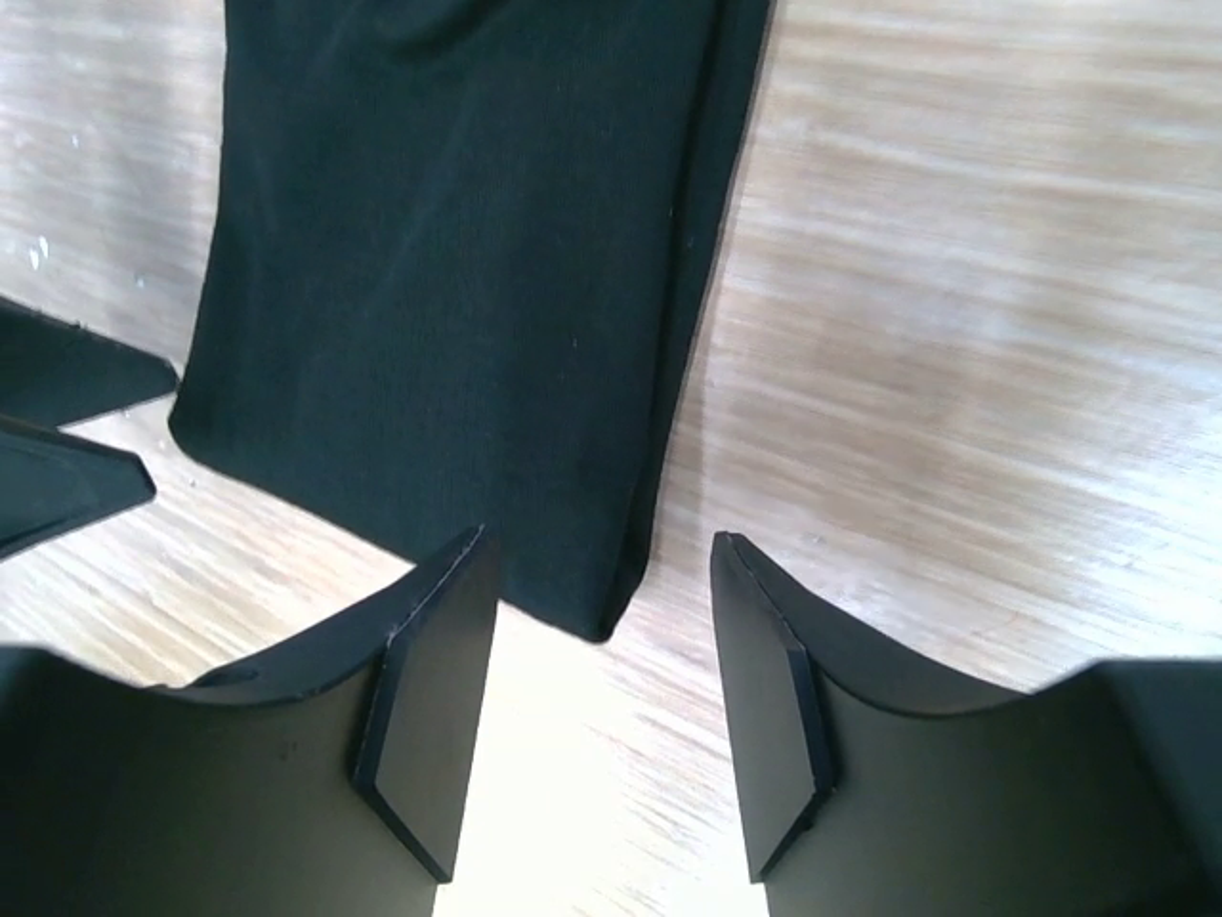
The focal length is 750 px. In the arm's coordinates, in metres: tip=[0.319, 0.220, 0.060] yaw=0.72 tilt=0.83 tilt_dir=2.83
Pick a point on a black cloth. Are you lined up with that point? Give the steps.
Black cloth: pixel (472, 190)
Going straight down, the gripper lands at: (690, 500)
Offset right in the image: about -0.056 m
Offset up in the image: about 0.077 m
Image right, in the arm's axes = (cos(yaw), sin(yaw)) = (cos(0.72), sin(0.72)) = (0.752, 0.659)
Image up, in the arm's axes = (-sin(yaw), cos(yaw)) = (-0.659, 0.752)
Move = offset right * image right + offset up * image up = -0.056 * (0.752, 0.659) + 0.077 * (-0.659, 0.752) = (-0.093, 0.021) m
Goal = tip + move = (0.319, 0.220) + (-0.093, 0.021) = (0.226, 0.241) m
Distance to move = sqrt((-0.093)^2 + 0.021^2) = 0.095 m
Lined up (within 0.02 m)? 0.095 >= 0.02, so no
